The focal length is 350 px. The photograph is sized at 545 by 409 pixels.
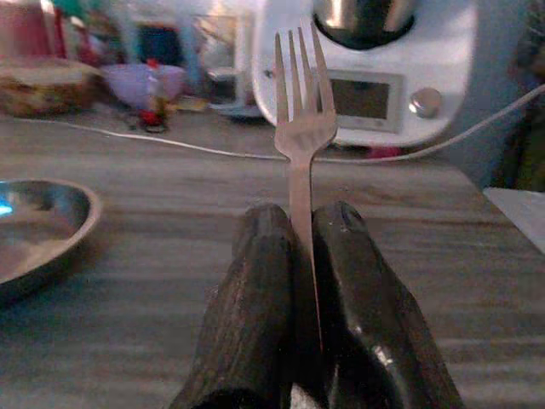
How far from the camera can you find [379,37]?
45.9cm

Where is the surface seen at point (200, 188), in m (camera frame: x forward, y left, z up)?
(0.348, 0.071, 0.011)

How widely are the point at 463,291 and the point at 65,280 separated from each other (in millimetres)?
255

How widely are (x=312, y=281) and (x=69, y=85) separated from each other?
22.37 inches

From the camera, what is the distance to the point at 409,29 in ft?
1.52

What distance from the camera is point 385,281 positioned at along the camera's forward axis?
0.06 m

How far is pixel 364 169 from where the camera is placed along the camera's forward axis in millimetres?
414

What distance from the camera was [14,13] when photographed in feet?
1.65

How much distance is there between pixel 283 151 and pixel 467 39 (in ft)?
1.49

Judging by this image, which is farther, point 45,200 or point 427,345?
point 45,200

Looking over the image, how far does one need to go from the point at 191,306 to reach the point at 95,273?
7.2 centimetres

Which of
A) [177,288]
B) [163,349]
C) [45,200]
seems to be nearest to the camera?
[163,349]

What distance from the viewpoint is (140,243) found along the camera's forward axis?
256 millimetres

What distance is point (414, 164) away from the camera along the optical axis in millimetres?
429

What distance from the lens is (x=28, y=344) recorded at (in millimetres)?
175

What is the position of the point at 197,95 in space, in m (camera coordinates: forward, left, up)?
(0.659, 0.140, 0.200)

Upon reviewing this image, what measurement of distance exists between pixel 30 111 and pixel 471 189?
60.6cm

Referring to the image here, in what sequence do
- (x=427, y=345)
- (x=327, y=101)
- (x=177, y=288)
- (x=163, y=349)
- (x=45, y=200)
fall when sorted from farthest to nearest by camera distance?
(x=45, y=200) > (x=177, y=288) > (x=163, y=349) > (x=327, y=101) > (x=427, y=345)

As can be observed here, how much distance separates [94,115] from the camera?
1.794ft

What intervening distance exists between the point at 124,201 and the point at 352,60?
0.34m

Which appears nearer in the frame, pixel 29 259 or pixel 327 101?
pixel 327 101

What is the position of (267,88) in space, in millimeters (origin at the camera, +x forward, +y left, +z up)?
(468, 4, 151)

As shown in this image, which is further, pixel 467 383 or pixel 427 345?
pixel 467 383
